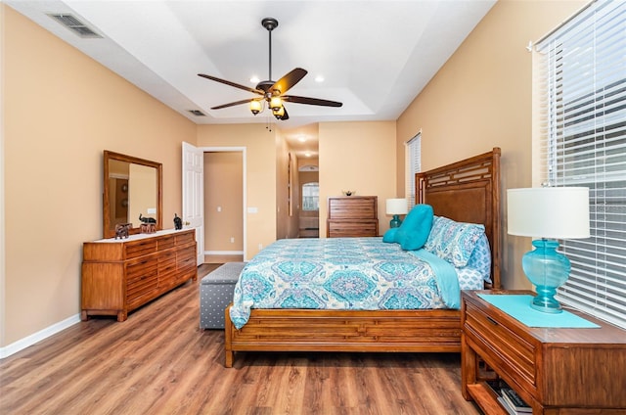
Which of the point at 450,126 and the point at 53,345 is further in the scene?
the point at 450,126

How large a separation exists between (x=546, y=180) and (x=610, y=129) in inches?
19.3

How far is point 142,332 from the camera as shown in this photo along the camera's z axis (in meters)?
2.82

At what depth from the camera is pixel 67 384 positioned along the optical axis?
2004mm

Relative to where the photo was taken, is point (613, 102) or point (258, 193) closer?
point (613, 102)

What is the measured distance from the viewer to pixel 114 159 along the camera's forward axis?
351 centimetres

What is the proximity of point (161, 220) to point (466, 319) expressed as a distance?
4322mm

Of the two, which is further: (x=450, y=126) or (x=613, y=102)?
(x=450, y=126)

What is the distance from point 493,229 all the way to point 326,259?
133 cm

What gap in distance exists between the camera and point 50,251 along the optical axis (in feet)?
9.02

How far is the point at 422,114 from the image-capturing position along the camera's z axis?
13.9 ft

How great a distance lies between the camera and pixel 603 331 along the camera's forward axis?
1.21 meters

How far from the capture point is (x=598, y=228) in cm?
156

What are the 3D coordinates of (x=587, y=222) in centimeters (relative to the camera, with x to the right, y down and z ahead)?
(126, 7, 133)

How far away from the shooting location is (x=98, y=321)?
10.1 feet

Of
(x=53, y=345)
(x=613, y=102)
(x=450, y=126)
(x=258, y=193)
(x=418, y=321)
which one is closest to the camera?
(x=613, y=102)

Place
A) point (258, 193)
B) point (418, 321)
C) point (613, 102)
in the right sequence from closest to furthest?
1. point (613, 102)
2. point (418, 321)
3. point (258, 193)

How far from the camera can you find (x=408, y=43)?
3.04 m

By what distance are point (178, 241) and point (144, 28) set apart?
8.69 ft

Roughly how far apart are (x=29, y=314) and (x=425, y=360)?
135 inches

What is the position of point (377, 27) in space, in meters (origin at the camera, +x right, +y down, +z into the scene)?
(0.66, -1.85, 2.98)

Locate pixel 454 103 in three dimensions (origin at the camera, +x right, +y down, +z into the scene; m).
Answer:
(1.55, -1.15, 3.18)

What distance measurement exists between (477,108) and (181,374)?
11.0 feet
